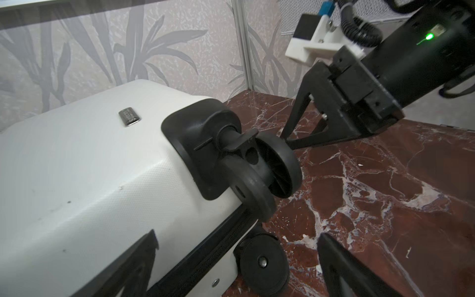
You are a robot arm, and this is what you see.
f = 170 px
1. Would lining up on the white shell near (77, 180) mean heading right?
No.
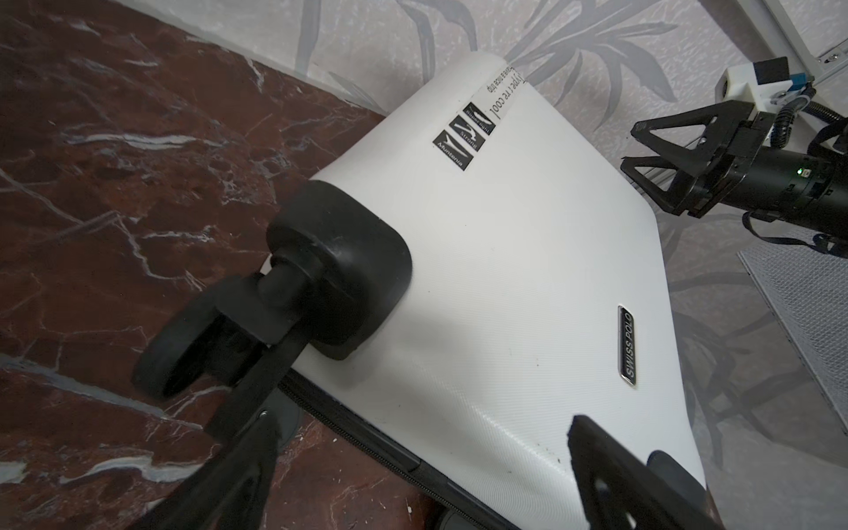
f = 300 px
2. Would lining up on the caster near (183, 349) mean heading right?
No.
